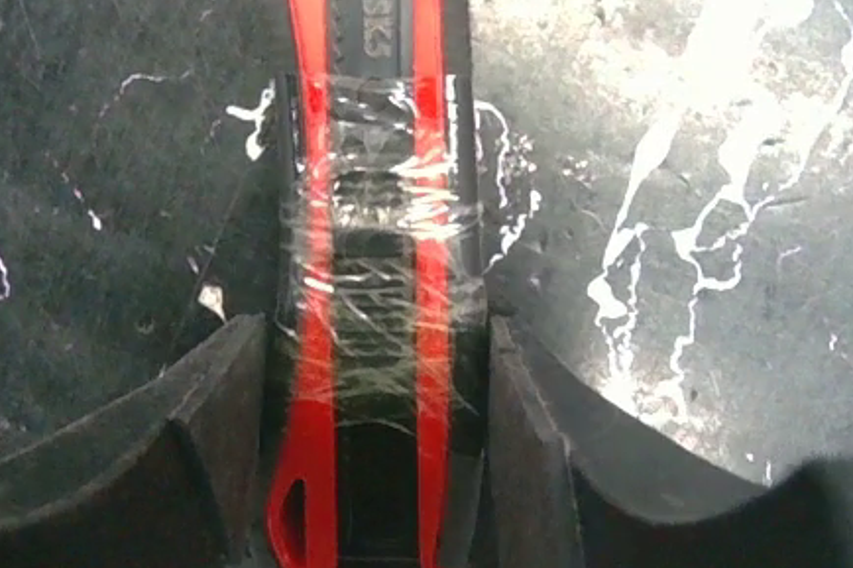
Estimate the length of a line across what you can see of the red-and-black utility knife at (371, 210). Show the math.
Actual size ≈ 2.9 cm
Endpoints: (291, 209), (478, 213)
Apparent size = √((478 - 291)² + (213 - 209)²) = 187 px
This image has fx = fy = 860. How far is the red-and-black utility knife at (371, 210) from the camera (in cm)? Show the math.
Distance from the camera = focal length × actual size / apparent size = 860 × 2.9 / 187 = 13.3 cm
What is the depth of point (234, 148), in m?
0.151
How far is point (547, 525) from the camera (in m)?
0.090
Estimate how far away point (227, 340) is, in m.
0.131
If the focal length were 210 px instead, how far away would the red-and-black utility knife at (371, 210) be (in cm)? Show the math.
Distance from the camera = focal length × actual size / apparent size = 210 × 2.9 / 187 = 3.3 cm
